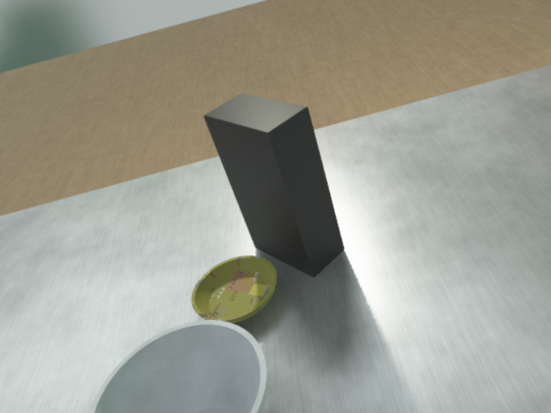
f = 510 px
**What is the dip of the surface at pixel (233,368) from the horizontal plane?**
around 54 deg

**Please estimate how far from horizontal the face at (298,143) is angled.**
around 90 deg

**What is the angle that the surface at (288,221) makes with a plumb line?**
around 0 deg

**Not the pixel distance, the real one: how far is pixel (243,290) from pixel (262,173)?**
around 11.6 centimetres

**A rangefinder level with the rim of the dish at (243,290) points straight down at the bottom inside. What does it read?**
around 1.3 centimetres

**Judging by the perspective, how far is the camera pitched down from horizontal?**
around 34 deg

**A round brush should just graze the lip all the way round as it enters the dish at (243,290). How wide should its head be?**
around 7.1 centimetres

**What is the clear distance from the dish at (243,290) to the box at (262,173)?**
around 1.5 centimetres

